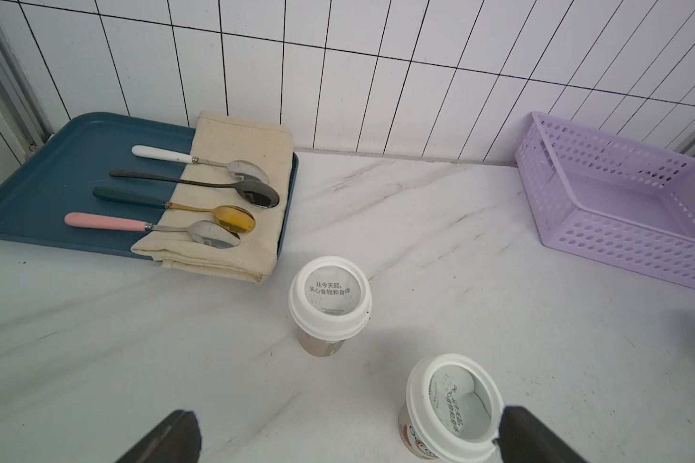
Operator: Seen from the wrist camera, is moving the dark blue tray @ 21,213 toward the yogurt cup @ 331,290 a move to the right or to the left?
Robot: Right.
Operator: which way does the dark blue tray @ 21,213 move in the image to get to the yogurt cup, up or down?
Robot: Down.
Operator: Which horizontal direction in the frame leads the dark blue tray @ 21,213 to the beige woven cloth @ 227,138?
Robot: Right.
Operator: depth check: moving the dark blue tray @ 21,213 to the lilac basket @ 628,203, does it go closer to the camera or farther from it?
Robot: Farther.
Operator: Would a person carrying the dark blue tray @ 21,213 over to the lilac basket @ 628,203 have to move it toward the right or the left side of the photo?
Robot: Right.
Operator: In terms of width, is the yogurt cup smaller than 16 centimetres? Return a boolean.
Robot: True
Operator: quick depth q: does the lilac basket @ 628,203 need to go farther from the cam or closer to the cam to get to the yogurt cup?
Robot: Closer.
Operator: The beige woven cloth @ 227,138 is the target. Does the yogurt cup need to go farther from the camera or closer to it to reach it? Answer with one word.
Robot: Farther.
